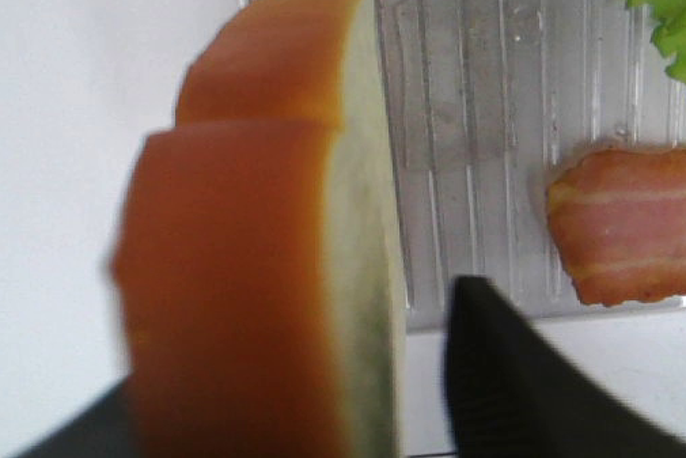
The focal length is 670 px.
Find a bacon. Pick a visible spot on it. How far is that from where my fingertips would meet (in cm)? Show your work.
Where the fingertips would meet: pixel (342, 327), depth ≈ 12.1 cm
Bacon: pixel (648, 224), depth ≈ 19.2 cm
Ahead = object depth - fingertip depth = 19.2 - 12.1 = 7.1 cm
Right of the fingertips ≈ 8.7 cm
Down from the fingertips ≈ -1.1 cm
Distance = √(ahead² + right² + down²) = √(7.1² + 8.7² + (-1.1)²) = 11.3 cm
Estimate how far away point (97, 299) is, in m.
0.211
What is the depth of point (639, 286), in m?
0.199
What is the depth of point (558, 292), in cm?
20.7
